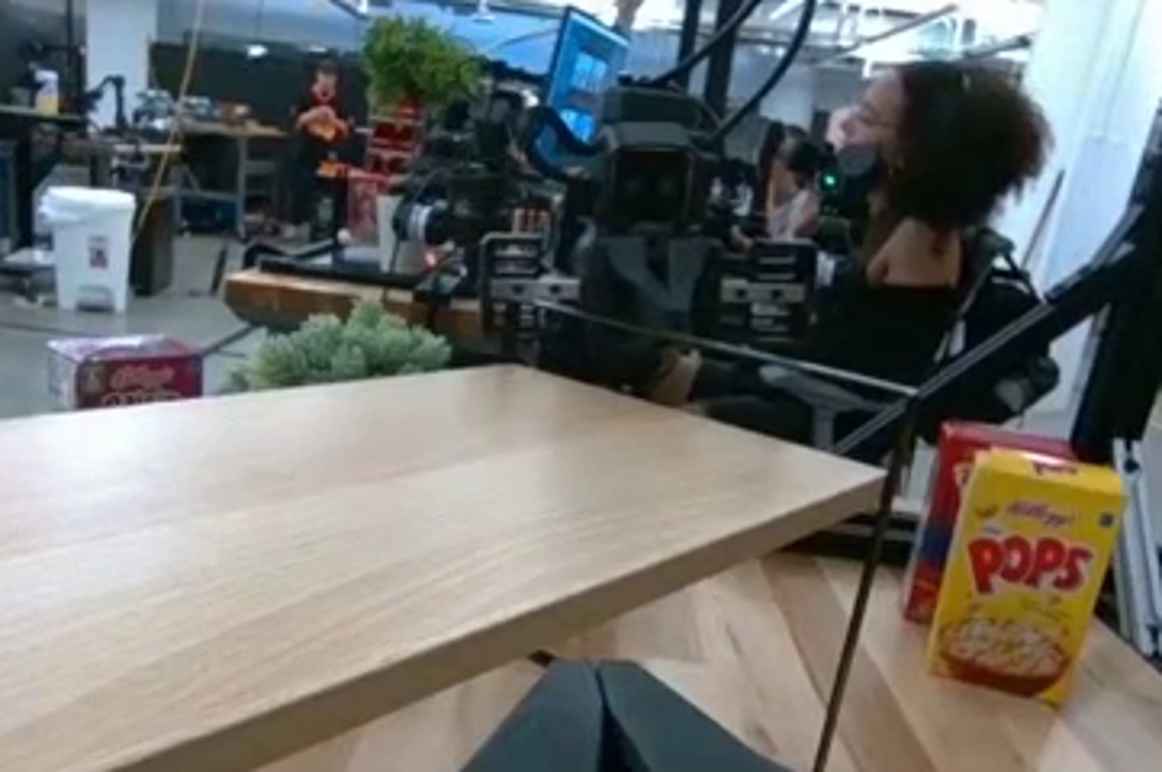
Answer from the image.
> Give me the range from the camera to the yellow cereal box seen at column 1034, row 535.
I'd estimate 55.5 centimetres.
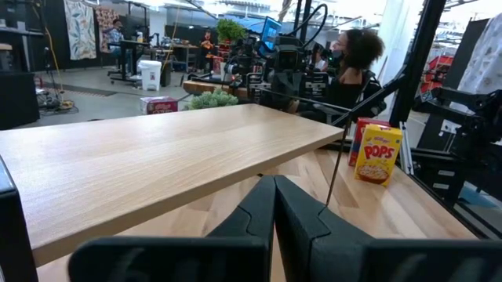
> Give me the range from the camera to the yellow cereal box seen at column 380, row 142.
I'd estimate 55.4 centimetres.
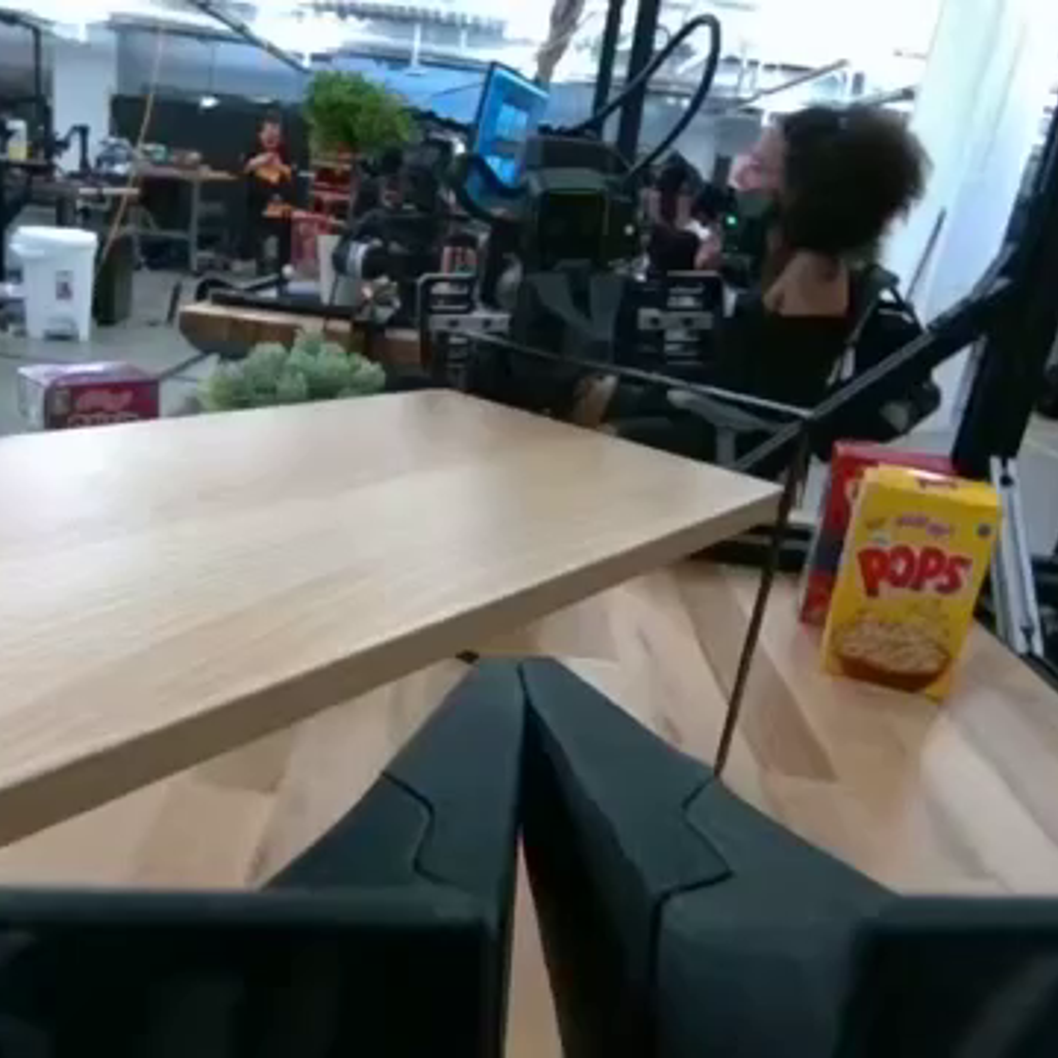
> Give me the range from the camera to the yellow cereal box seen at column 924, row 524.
I'd estimate 55.2 centimetres.
